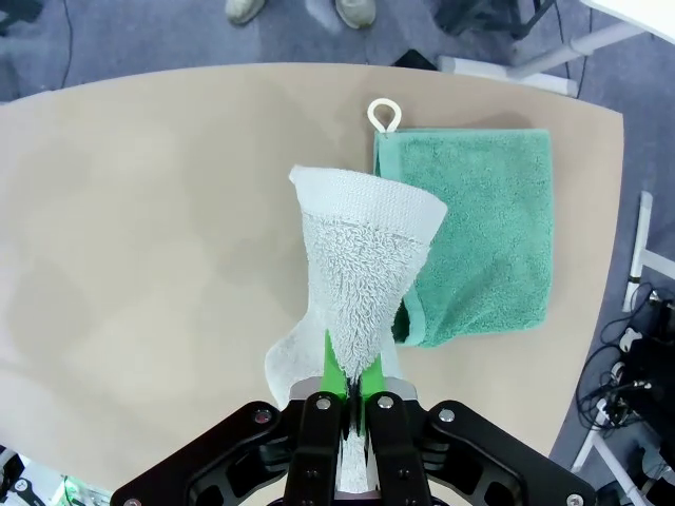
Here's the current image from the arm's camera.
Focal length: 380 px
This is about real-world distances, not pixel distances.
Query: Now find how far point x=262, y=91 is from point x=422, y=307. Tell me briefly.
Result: 243 mm or so.
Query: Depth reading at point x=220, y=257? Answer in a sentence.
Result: It's 361 mm away.
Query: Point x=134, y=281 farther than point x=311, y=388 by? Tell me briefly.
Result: Around 256 mm, I think.
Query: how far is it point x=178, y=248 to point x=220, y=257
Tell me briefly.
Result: Around 46 mm.
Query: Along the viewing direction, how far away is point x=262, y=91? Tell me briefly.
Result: 320 mm.
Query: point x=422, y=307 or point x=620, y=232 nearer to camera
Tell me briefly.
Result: point x=422, y=307
